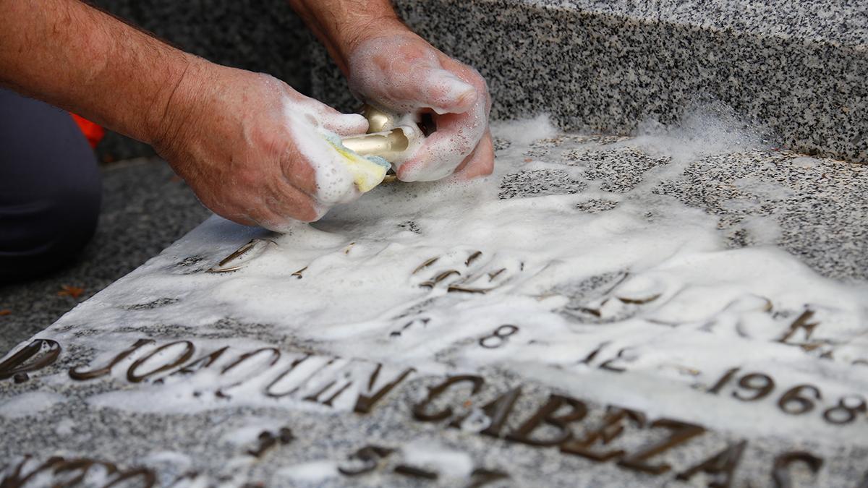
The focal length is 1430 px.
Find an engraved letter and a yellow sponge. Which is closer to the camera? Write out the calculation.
Engraved letter: pixel (661, 446), depth ≈ 55.5 cm
Yellow sponge: pixel (361, 166), depth ≈ 69.7 cm
Compare the depths: 55.5 < 69.7
Closer to the camera: engraved letter
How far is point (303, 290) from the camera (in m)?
0.680
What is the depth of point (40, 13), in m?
0.675
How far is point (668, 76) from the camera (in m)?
0.791
